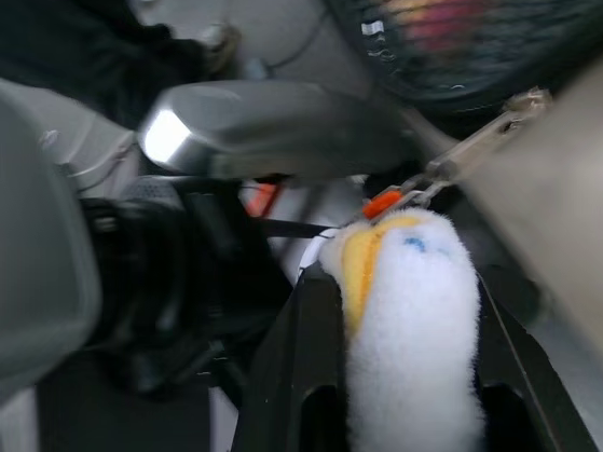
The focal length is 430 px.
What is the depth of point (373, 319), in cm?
6.6
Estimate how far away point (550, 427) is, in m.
0.055
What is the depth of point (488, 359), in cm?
6.3
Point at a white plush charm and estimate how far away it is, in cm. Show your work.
Location: (403, 272)
Edges: (346, 362), (476, 342)
Apparent size = sqrt((476 - 346)^2 + (362 - 342)^2) = 132 px
True size ≈ 2.0 cm
Distance = focal length * true size / apparent size = 430 * 2.0 / 132 = 6.5 cm
